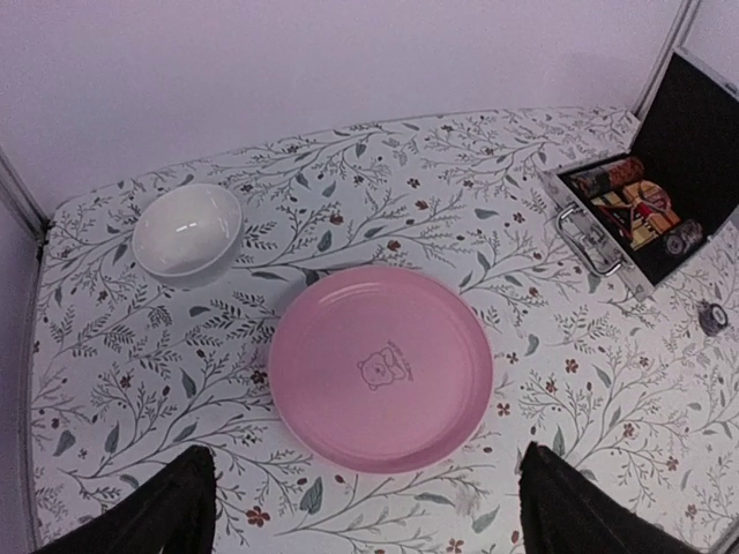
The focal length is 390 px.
From where the picture was taken, the pink round plate @ column 382, row 366 is about 14 inches away.
The image puts point column 433, row 73 at a depth of 20 inches.
The front-to-back separation from point column 170, row 346 back to point column 555, row 22 is 5 inches.
Point column 239, row 510 lies at roughly 11 inches from the camera.
As far as I can tell, point column 408, row 315 is 15 inches from the camera.
